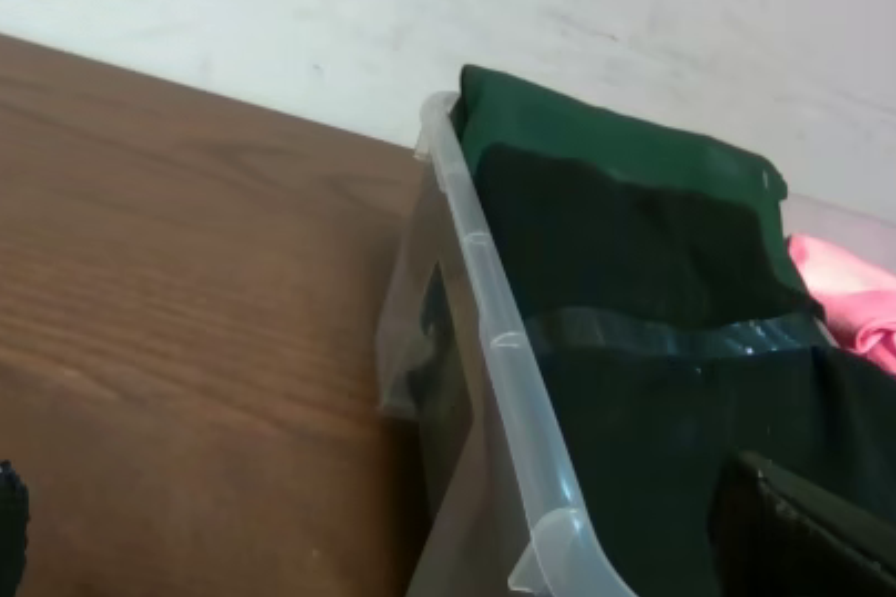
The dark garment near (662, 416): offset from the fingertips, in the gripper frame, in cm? Right 8.3cm; down 5.4cm; forward 8.0cm
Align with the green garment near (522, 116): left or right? Right
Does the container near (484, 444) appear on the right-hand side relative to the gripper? Yes
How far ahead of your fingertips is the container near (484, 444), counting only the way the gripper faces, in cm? Around 7.7cm
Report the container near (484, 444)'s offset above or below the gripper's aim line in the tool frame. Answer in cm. Down 6.1cm
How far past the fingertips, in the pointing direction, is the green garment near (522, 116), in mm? Around 242mm
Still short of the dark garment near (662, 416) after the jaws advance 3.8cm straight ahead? Yes
